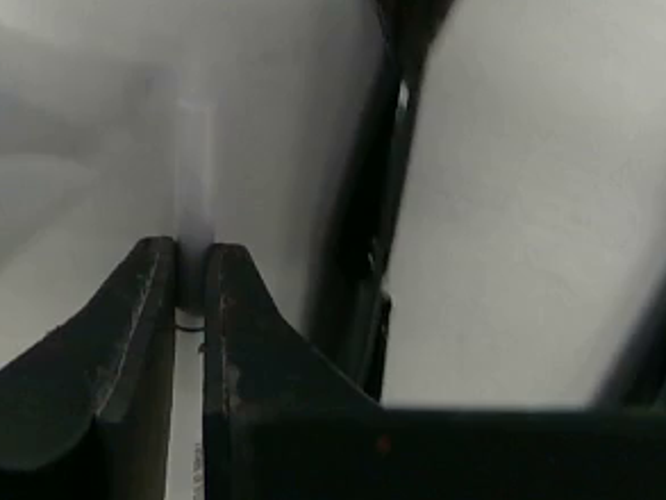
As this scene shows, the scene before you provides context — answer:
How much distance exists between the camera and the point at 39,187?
0.14m

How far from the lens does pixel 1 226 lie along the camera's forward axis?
136 millimetres

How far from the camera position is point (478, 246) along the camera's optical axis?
0.16m

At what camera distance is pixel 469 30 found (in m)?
0.14

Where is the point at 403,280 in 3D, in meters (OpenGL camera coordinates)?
(0.012, -0.005, -0.162)

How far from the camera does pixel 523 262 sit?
0.541 ft

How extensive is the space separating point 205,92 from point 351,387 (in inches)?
2.52

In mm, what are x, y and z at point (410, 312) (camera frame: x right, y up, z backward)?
(14, -11, -166)

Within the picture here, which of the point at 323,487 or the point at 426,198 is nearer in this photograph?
the point at 323,487

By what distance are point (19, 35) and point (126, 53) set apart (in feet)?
0.05

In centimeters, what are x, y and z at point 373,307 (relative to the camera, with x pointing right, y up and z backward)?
(0.7, -1.0, -16.1)

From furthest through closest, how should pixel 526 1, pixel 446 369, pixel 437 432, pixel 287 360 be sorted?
pixel 446 369 > pixel 526 1 > pixel 287 360 > pixel 437 432

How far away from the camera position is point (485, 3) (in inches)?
5.40

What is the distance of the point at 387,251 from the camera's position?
155mm

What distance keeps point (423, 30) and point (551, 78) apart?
25 millimetres

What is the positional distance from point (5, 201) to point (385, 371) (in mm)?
78

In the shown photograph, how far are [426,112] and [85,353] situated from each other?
0.243ft

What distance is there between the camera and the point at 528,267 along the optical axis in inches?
6.52

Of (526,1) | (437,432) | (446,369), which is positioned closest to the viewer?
(437,432)

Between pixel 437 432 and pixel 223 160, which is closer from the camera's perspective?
pixel 437 432

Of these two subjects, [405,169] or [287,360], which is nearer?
[287,360]

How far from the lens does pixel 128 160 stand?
140 millimetres
